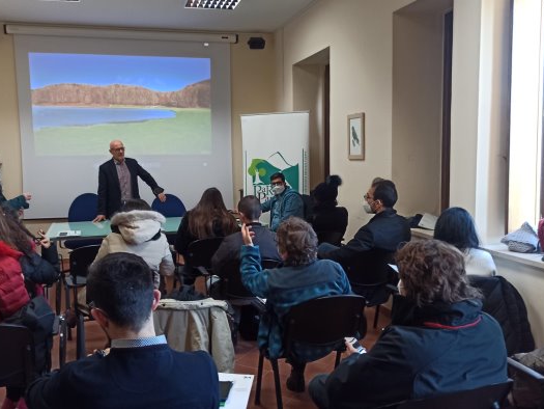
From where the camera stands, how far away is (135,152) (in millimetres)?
6662

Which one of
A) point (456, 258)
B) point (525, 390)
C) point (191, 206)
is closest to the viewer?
point (456, 258)

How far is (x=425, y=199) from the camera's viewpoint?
4517mm

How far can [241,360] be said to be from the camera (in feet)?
11.2

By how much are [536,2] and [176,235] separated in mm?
2949

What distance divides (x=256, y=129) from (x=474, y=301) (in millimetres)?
4626

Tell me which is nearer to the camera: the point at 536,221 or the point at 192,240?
the point at 536,221

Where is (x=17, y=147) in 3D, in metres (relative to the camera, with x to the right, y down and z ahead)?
(-3.20, -0.71, 6.24)

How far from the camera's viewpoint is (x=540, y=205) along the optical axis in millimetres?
3307

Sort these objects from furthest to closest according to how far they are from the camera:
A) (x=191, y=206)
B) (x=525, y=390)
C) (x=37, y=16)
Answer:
(x=191, y=206), (x=37, y=16), (x=525, y=390)

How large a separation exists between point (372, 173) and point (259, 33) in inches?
130

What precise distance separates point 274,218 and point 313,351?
2.50 m

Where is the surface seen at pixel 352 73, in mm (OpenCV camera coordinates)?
(778, -1269, 5015)

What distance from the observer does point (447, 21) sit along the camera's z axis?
4.39 m

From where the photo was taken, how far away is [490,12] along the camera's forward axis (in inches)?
129

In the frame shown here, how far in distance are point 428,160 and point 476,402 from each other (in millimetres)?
3245

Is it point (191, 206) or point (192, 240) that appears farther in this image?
point (191, 206)

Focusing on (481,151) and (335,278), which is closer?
(335,278)

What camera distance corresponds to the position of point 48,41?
20.3 feet

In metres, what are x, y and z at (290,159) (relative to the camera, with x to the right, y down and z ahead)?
(0.21, -0.51, 5.84)

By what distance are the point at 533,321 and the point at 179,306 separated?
1.98 meters

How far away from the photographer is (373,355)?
158 centimetres

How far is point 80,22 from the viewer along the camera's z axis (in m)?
6.19
